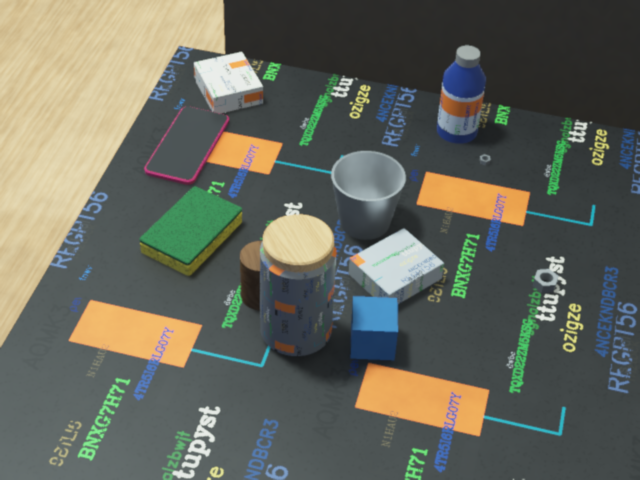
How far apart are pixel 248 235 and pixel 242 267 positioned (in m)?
0.125

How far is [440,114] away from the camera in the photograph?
5.202 ft

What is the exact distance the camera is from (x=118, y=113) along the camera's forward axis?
2604 millimetres

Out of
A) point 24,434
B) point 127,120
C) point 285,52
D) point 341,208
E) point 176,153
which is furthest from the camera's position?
point 127,120

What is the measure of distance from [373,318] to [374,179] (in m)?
0.235

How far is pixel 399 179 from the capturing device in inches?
56.84

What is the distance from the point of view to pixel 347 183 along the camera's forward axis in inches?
58.01

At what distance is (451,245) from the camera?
1460 millimetres

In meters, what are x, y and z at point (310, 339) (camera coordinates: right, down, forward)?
(-0.010, 0.109, 1.307)

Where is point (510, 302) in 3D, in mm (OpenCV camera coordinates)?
(223, 73, 1397)

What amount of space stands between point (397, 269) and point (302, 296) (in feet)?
0.580

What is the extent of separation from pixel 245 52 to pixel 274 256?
0.850 metres

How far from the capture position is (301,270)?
122.9 cm

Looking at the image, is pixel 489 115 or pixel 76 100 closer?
pixel 489 115

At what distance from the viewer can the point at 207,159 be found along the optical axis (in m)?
1.554

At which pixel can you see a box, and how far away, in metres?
[396,267], 1.392 metres

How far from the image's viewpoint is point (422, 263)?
139.8cm

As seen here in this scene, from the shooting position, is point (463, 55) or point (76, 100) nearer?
point (463, 55)
